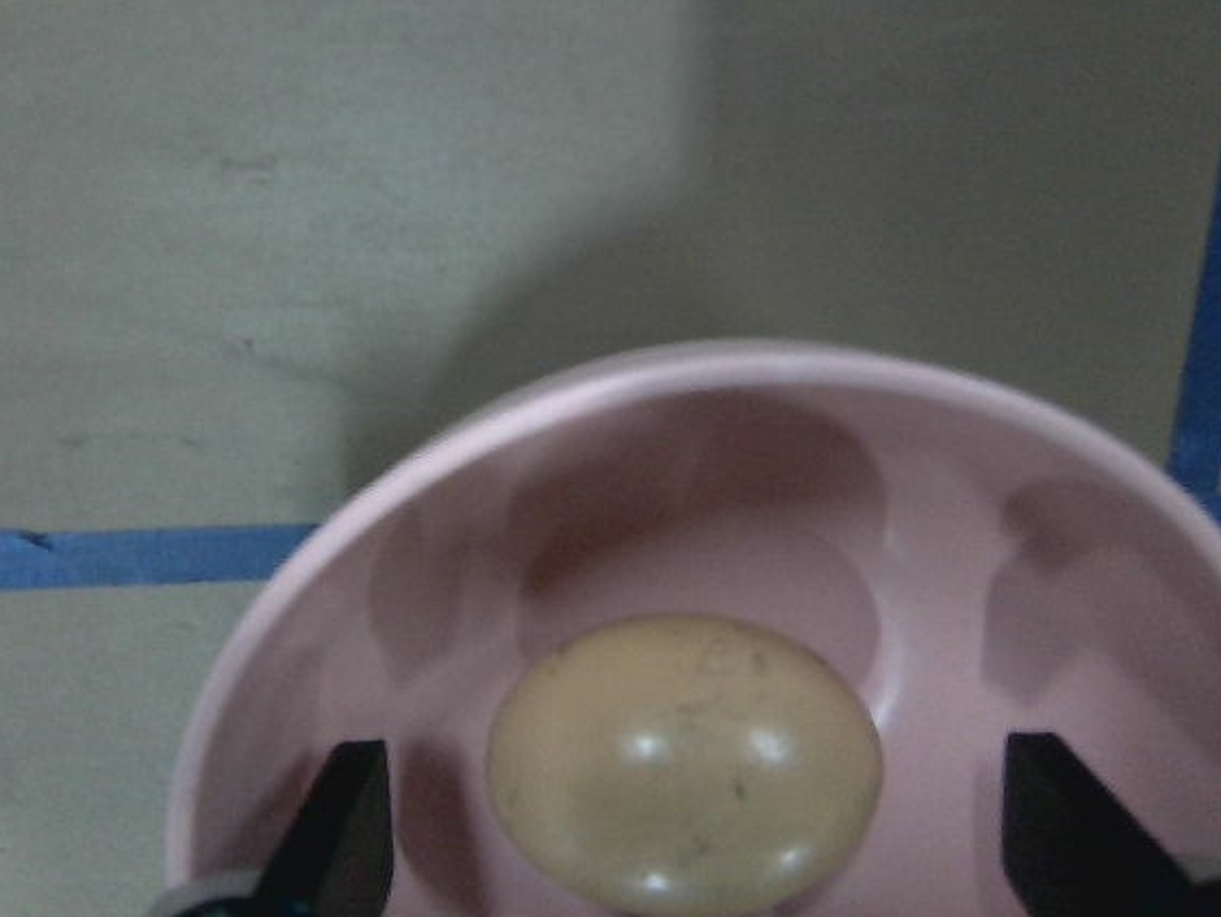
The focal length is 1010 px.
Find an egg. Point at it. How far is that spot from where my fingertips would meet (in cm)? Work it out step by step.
Where the fingertips would meet: at (687, 760), depth ≈ 16.0 cm
Egg: at (687, 765), depth ≈ 12.5 cm
Ahead = object depth − fingertip depth = 12.5 − 16.0 = -3.5 cm
Right of the fingertips ≈ -0.3 cm
Down from the fingertips ≈ -1.2 cm
Straight-line distance = √(ahead² + right² + down²) = √((-3.5)² + (-0.3)² + (-1.2)²) = 3.7 cm
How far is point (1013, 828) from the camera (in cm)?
14.3
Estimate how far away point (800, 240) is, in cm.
15.3
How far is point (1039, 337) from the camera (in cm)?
16.0
